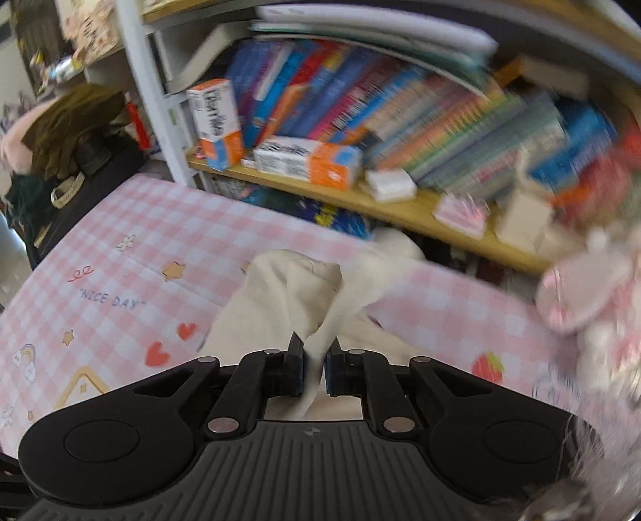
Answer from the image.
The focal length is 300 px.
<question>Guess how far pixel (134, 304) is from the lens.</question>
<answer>Maybe 34.3 cm.</answer>
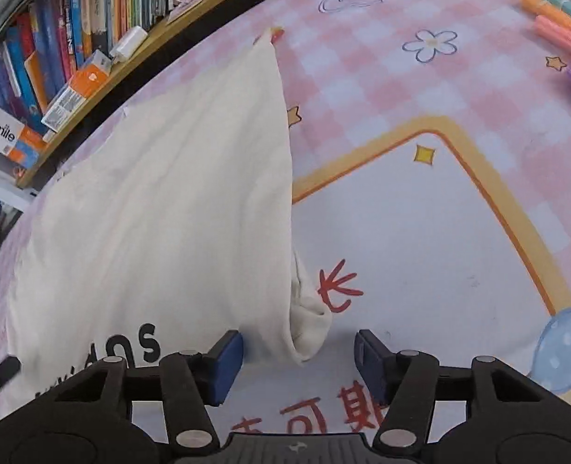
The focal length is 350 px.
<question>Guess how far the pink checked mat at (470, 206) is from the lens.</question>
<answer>Maybe 15.7 cm.</answer>
